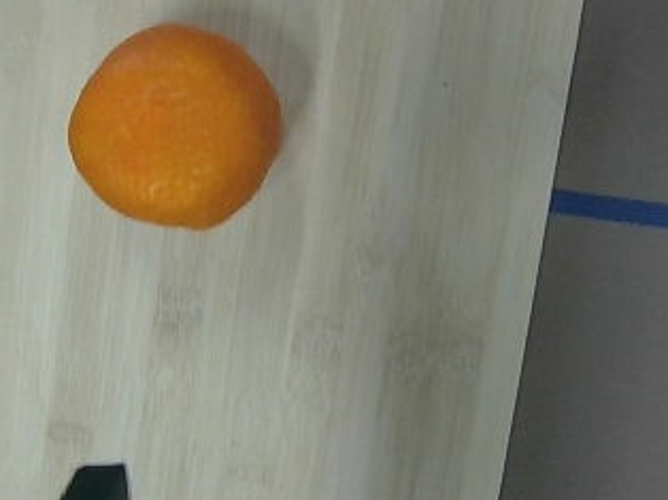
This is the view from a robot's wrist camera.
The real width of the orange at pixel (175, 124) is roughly 7 centimeters.
